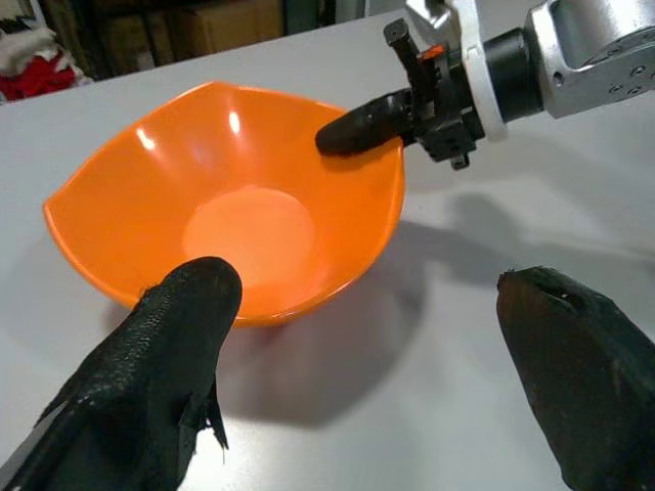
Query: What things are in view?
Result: An orange bowl on a white table, a robot arm with a black-tipped gripper touching it, two black gripper fingers in the foreground, and some red and white items in the background.
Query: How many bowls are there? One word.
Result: One
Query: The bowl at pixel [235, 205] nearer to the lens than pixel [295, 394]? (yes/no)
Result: No
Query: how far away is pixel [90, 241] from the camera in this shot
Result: 22.7 cm
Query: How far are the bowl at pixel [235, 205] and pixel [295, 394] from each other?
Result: 15.1 cm
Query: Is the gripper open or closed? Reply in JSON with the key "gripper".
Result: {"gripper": "open"}
